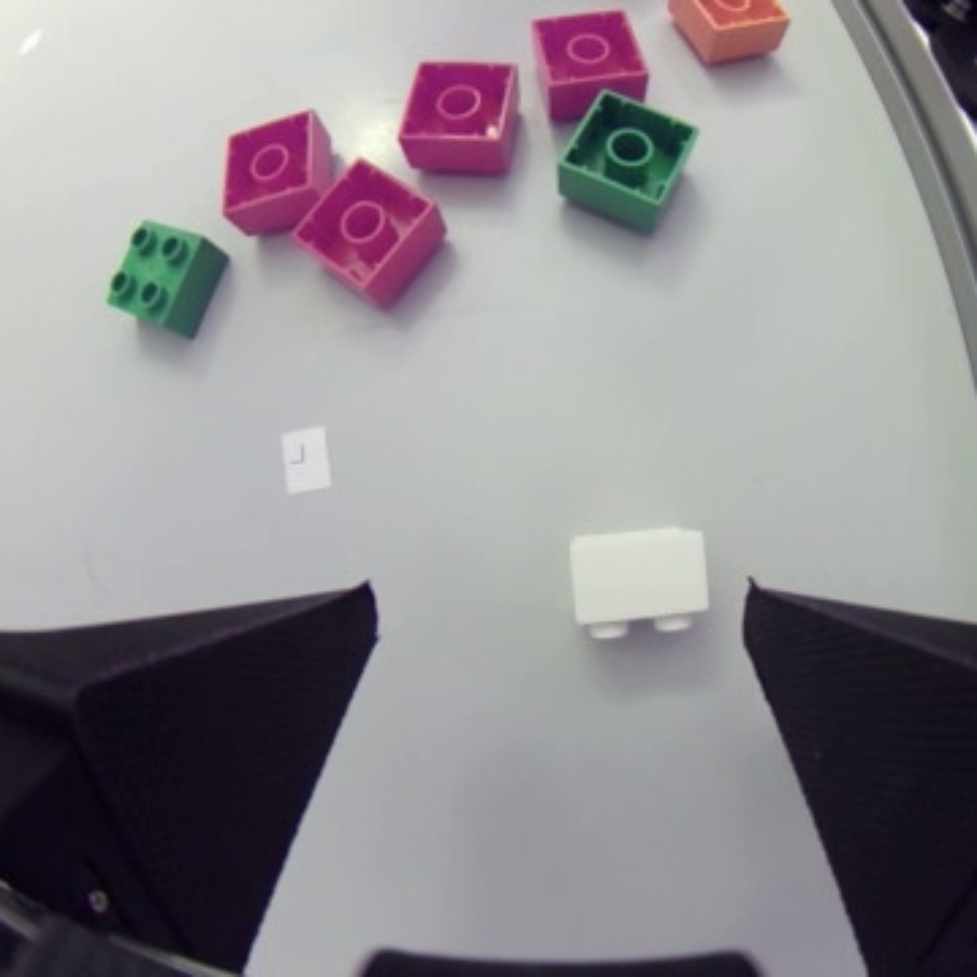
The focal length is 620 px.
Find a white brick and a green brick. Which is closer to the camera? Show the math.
White brick: at (633, 576), depth ≈ 14.1 cm
Green brick: at (166, 278), depth ≈ 16.2 cm
Comparison: 14.1 < 16.2
Closer to the camera: white brick
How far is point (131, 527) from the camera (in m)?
0.17
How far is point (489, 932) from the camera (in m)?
0.16
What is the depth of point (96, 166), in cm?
18.9
